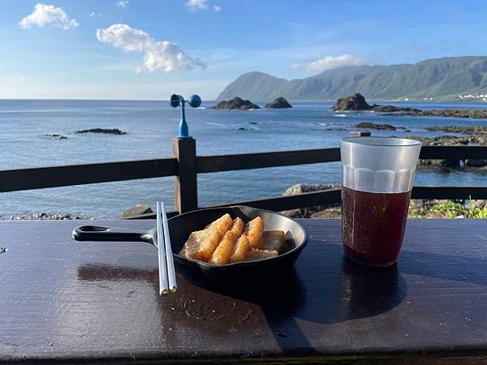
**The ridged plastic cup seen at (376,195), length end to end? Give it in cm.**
13.4 centimetres

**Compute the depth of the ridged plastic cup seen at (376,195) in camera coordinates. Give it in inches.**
21.7 inches

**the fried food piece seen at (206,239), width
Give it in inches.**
1.0 inches

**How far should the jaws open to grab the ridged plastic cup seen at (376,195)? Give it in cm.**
6.9 centimetres

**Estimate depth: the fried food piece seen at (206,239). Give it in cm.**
53.1 centimetres

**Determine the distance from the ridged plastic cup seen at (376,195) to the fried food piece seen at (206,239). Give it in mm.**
179 millimetres

